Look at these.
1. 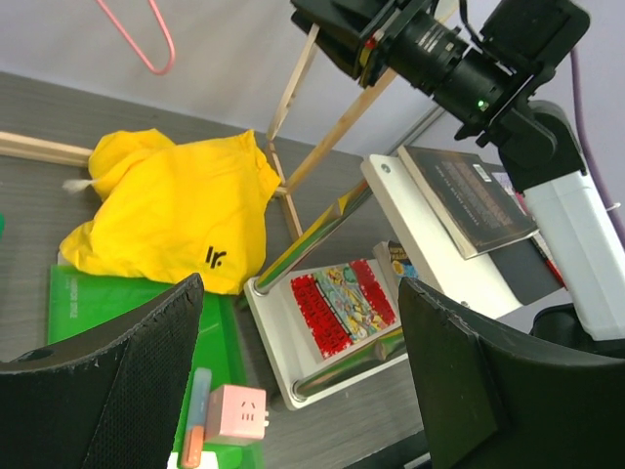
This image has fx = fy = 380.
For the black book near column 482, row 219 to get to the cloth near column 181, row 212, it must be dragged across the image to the left.
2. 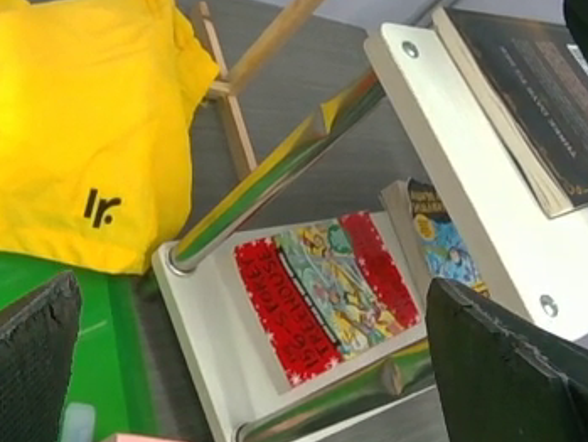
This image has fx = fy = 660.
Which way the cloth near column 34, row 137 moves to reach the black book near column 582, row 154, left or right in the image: right.
